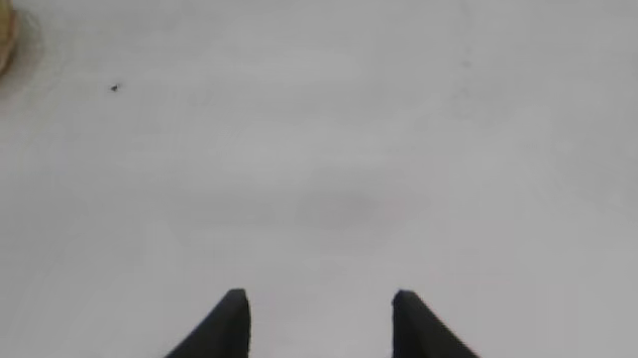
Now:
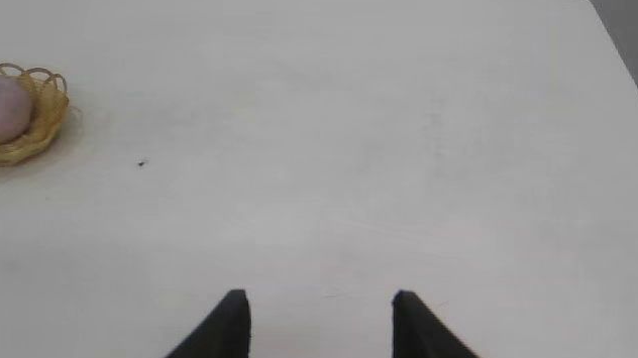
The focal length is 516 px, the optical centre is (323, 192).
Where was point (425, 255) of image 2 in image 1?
[443, 200]
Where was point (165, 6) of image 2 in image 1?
out of view
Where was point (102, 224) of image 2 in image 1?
[79, 169]
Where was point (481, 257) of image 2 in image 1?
[507, 200]
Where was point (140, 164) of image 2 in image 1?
[114, 89]
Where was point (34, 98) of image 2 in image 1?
out of view
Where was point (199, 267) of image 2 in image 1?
[190, 221]
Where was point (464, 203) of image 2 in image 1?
[492, 130]
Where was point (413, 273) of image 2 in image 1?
[428, 223]
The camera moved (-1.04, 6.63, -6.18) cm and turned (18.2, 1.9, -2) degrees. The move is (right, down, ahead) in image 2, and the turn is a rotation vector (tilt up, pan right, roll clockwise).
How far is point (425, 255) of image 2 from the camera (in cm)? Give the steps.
Match in image 1: (443, 200)
Lens distortion: small
Without the rotation = (443, 200) rotated by (-18.2, -1.9, 2) degrees = (428, 374)
Shift in y = 374 - 255 = 119 px
Pixels from centre = 374 - 192 = 182 px
Depth = (focal length * move down - pixels from centre * move ahead) / shift = (516 * 6.63 - 182 * (-6.18)) / 119 = (3421.08 - (-1124.76)) / 119 = 4545.84 / 119 = 38.2 cm
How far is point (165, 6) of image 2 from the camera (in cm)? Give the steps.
Match in image 1: out of view, so can't triangulate
Depth: about 62.3 cm
